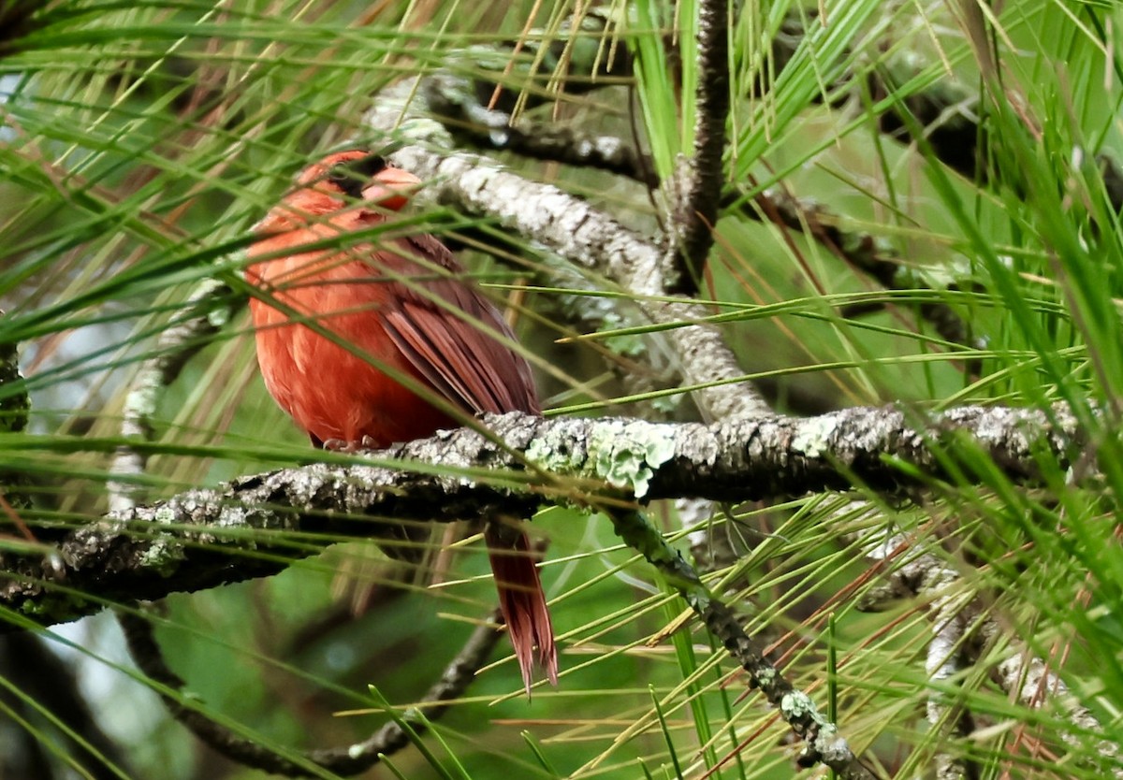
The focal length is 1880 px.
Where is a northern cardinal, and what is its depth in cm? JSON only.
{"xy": [389, 343], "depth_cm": 62.2}
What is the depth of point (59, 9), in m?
0.376
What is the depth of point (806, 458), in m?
0.435
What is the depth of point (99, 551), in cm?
50.5
